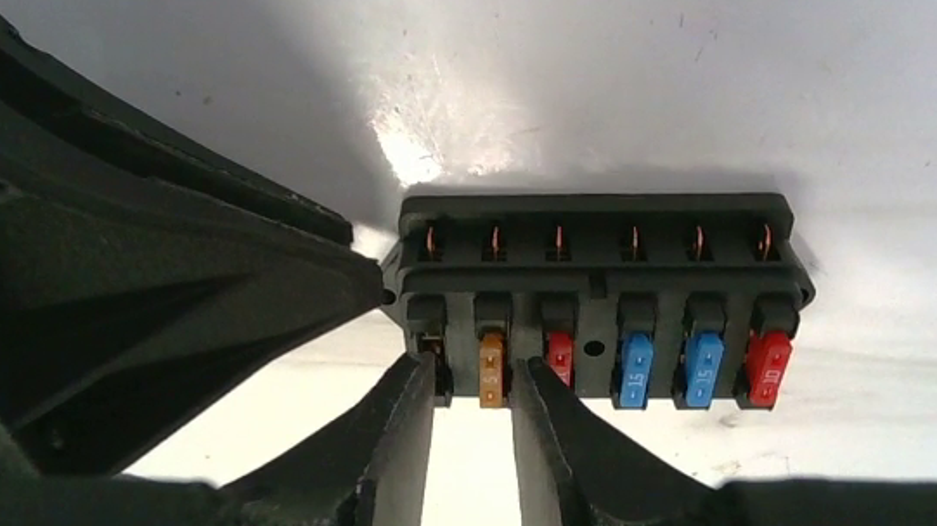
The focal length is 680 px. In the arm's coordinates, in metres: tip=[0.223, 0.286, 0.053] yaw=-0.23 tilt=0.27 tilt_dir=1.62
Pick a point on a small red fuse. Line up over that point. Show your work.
Small red fuse: at (562, 341)
Where the gripper would land: (464, 332)
Gap right in the image ≈ 0.022 m
Gap up in the image ≈ 0.003 m
Image right, in the arm's axes = (cos(yaw), sin(yaw)) = (cos(-0.23), sin(-0.23)) = (0.974, -0.228)
Image up, in the arm's axes = (-sin(yaw), cos(yaw)) = (0.228, 0.974)
Move = gap right · image right + gap up · image up = 0.022 · (0.974, -0.228) + 0.003 · (0.228, 0.974) = (0.022, -0.002) m
Target = tip + move = (0.223, 0.286) + (0.022, -0.002) = (0.245, 0.284) m
Distance to move = √(0.022² + (-0.002)²) = 0.022 m
Lined up before the move (within 0.02 m)? 0.022 ≥ 0.02, so no
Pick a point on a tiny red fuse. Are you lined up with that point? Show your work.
Tiny red fuse: at (769, 352)
Where the gripper would land: (464, 332)
Gap right in the image ≈ 0.067 m
Gap up in the image ≈ 0.002 m
Image right, in the arm's axes = (cos(yaw), sin(yaw)) = (cos(-0.23), sin(-0.23)) = (0.974, -0.228)
Image up, in the arm's axes = (-sin(yaw), cos(yaw)) = (0.228, 0.974)
Move = gap right · image right + gap up · image up = 0.067 · (0.974, -0.228) + 0.002 · (0.228, 0.974) = (0.066, -0.013) m
Target = tip + move = (0.223, 0.286) + (0.066, -0.013) = (0.289, 0.273) m
Distance to move = √(0.066² + (-0.013)²) = 0.067 m
Lined up (within 0.02 m)? 0.067 ≥ 0.02, so no
